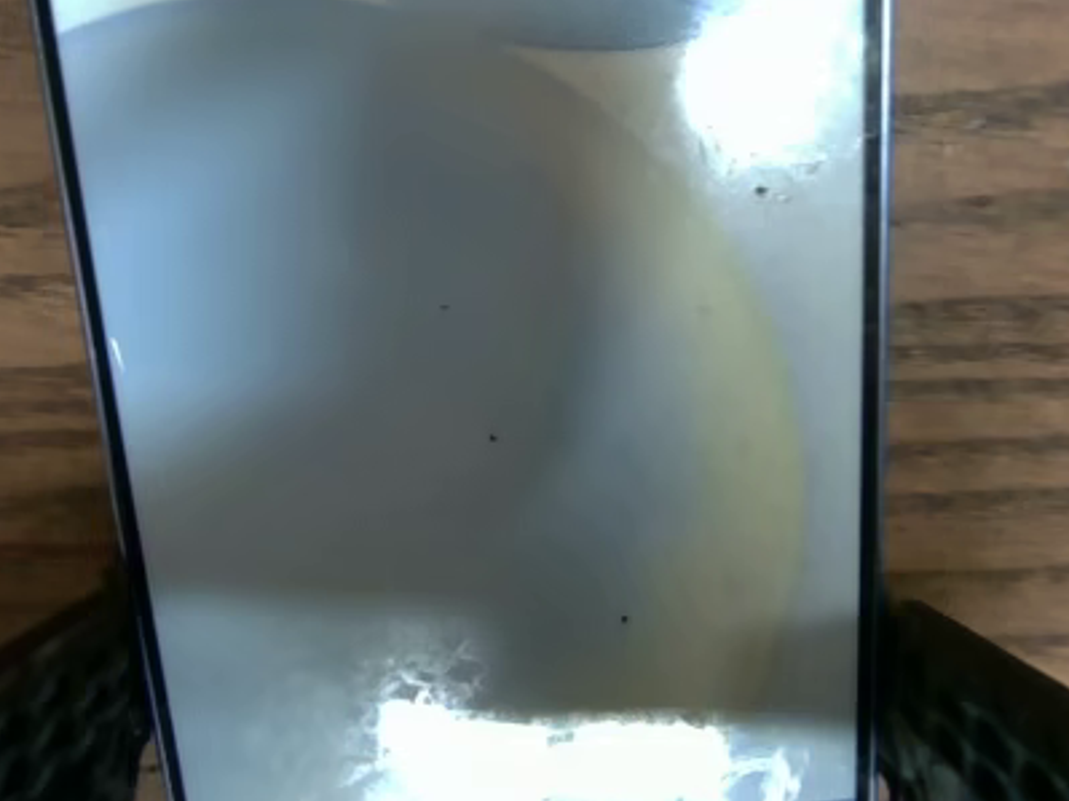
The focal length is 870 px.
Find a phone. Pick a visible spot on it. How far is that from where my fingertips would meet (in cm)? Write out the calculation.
Where the fingertips would meet: at (508, 636), depth ≈ 9.5 cm
Phone: at (464, 81), depth ≈ 7.6 cm
Ahead = object depth − fingertip depth = 7.6 − 9.5 = -1.9 cm
Right of the fingertips ≈ -0.4 cm
Down from the fingertips ≈ -5.5 cm
Total distance = √(ahead² + right² + down²) = √((-1.9)² + (-0.4)² + (-5.5)²) = 5.8 cm
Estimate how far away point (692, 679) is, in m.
0.088
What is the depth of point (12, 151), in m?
0.087
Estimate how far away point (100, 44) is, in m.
0.077
